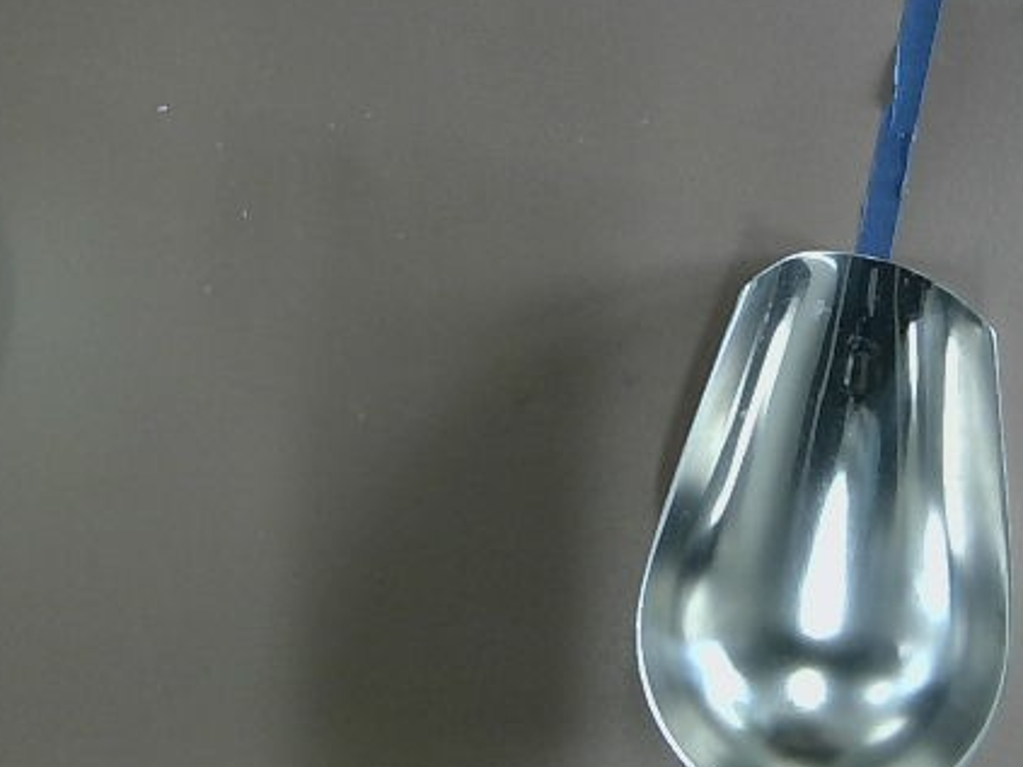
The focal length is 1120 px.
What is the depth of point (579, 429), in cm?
33.3
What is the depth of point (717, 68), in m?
0.323
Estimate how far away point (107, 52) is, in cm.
33.6
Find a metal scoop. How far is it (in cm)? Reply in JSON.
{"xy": [823, 610], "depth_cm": 30.6}
